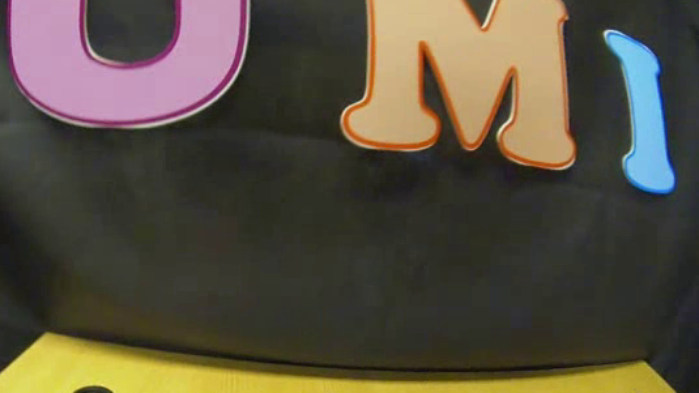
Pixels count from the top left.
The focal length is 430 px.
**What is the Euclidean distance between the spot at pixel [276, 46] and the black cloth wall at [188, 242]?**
22.5 centimeters

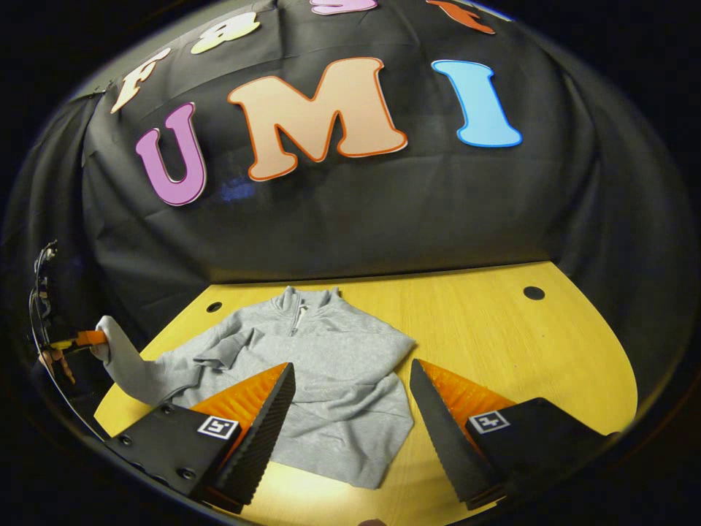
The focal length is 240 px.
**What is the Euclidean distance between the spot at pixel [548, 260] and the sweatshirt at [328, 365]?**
66.8 centimeters

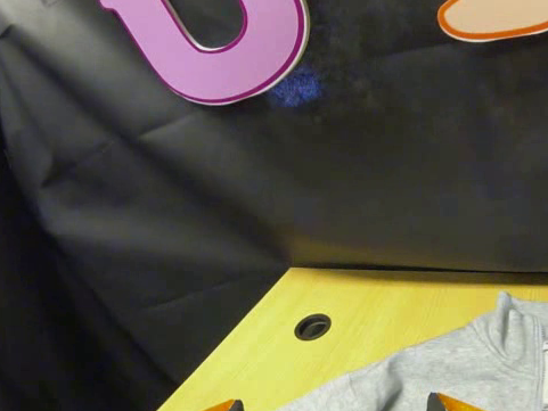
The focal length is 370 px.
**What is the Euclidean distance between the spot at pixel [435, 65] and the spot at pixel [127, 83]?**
39.7 centimeters

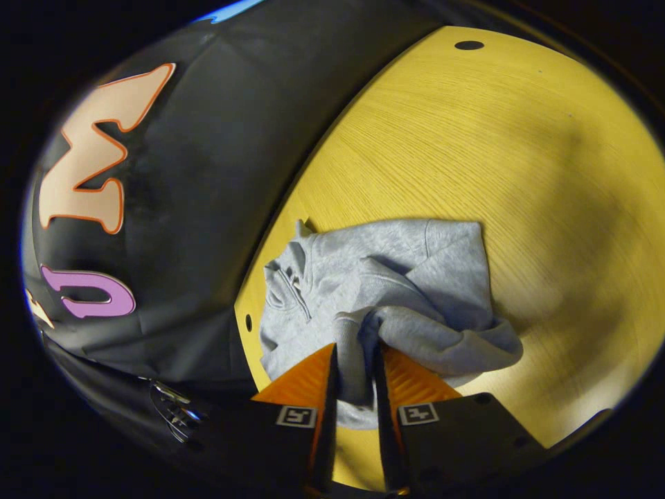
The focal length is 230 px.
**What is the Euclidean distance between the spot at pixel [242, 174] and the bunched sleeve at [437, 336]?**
37.6 centimeters

